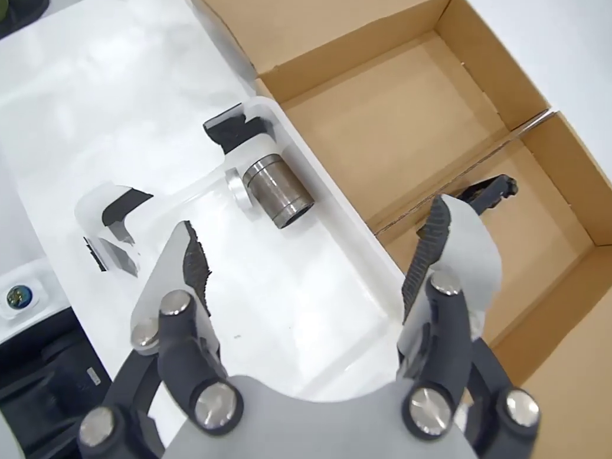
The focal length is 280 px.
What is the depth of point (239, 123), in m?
0.275
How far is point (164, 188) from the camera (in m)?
0.336
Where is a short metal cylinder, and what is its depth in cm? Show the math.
Location: (271, 180)
Opposite edges: (256, 162), (298, 217)
Size in pixels = sqrt((298 - 256)^2 + (217 - 162)^2) = 69 px
Physical size ≈ 7.3 cm
Distance from the camera = focal length * physical size / size in pixels = 280 * 7.3 / 69 = 29.6 cm
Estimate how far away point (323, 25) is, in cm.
34.2
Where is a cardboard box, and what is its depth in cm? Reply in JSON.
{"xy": [347, 18], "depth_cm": 34.9}
